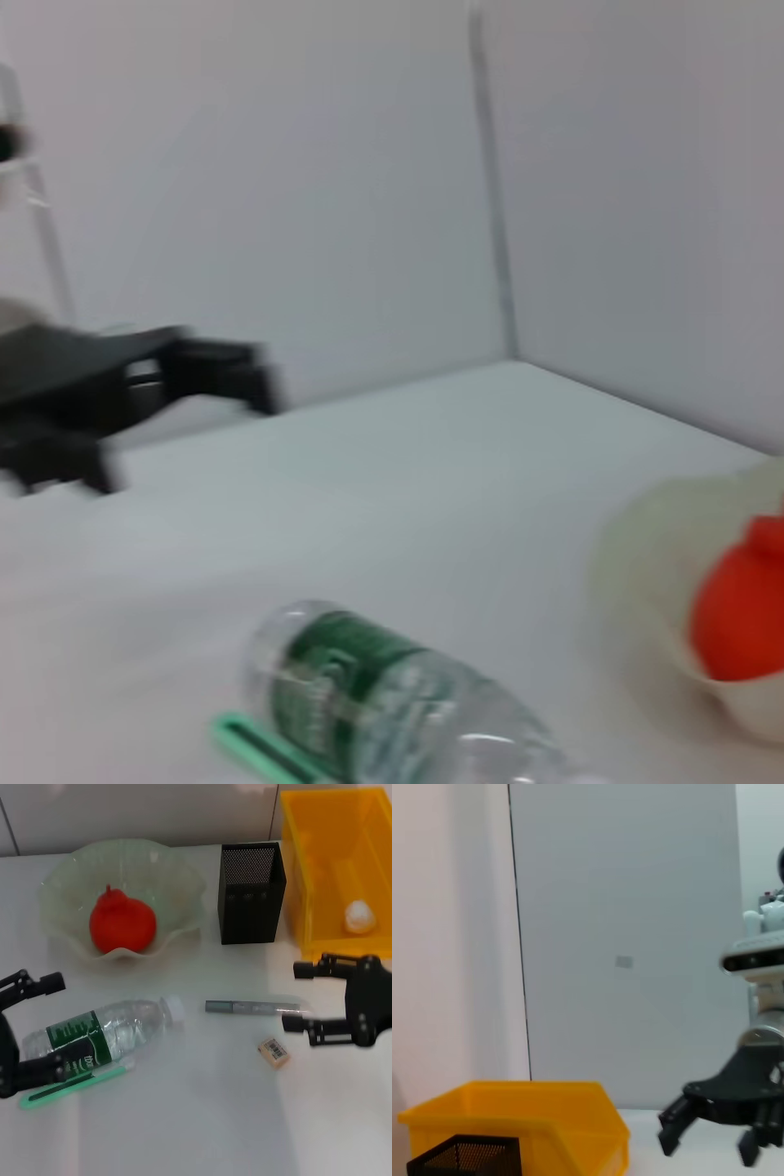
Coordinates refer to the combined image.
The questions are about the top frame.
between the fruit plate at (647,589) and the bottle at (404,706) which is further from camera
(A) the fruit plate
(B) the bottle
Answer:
(A)
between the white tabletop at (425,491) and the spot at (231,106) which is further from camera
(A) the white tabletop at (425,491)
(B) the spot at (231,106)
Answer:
(B)
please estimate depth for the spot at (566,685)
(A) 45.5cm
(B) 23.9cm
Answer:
(A)
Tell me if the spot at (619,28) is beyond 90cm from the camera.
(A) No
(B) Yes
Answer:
(A)
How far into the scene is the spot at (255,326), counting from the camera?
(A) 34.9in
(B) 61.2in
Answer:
(A)
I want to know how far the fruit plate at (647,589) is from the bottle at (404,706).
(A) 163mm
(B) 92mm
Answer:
(A)
